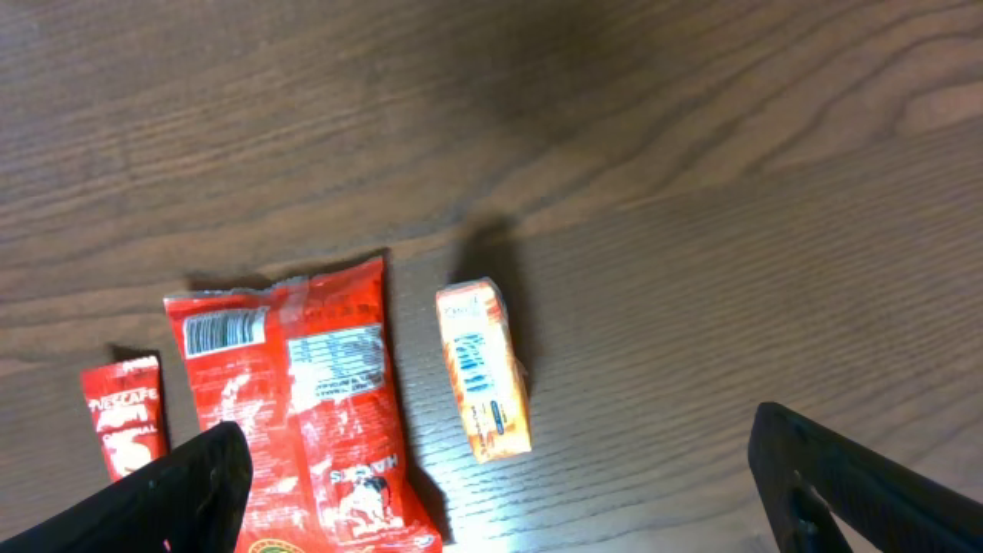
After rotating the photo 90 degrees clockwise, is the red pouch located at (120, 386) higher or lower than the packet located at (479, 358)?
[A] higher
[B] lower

[A] higher

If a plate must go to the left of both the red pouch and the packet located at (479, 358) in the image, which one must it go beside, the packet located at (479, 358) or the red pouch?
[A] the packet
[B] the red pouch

[B] the red pouch

